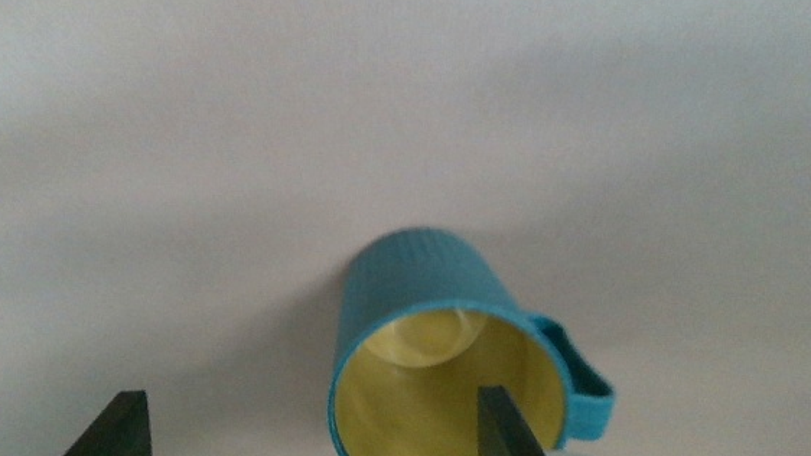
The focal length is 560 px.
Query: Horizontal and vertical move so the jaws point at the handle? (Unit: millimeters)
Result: 98 millimeters to the right, 21 millimeters down.
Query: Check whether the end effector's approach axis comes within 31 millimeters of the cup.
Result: No.
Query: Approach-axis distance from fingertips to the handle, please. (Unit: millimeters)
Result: 35 millimeters.
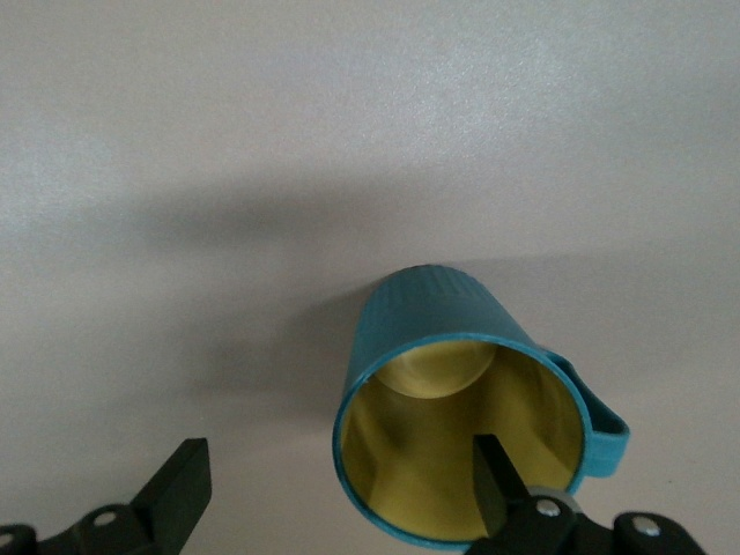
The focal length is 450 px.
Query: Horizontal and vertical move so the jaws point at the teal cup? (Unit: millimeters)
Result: 49 millimeters to the right, 6 millimeters up.
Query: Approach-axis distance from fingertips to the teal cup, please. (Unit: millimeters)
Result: 66 millimeters.
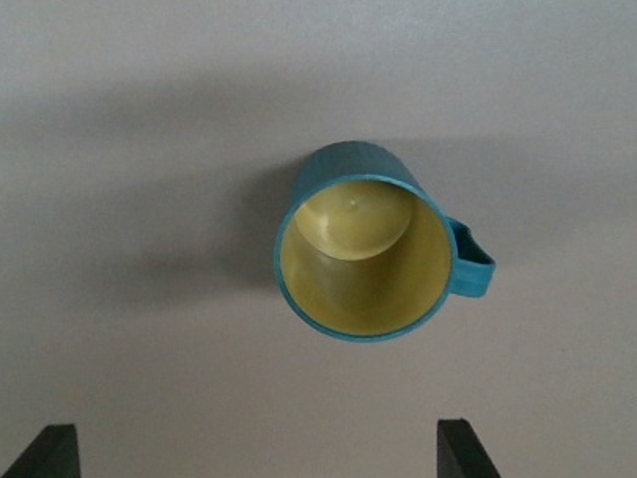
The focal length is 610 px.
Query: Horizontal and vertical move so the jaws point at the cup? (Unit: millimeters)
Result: 53 millimeters to the right, 7 millimeters up.
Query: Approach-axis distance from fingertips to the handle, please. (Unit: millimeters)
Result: 126 millimeters.
